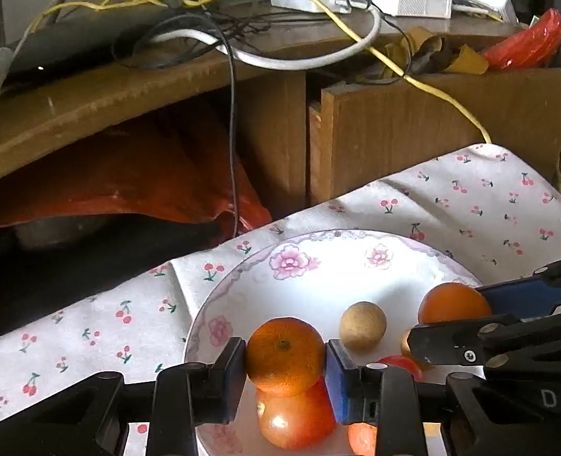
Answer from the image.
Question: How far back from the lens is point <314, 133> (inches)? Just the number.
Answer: 15.3

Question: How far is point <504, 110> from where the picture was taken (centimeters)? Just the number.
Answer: 37.7

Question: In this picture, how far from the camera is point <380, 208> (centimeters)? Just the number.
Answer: 32.3

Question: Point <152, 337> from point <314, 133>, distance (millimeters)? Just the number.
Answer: 250

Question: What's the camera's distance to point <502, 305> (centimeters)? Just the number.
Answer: 15.8

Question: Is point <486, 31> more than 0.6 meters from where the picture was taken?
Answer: no

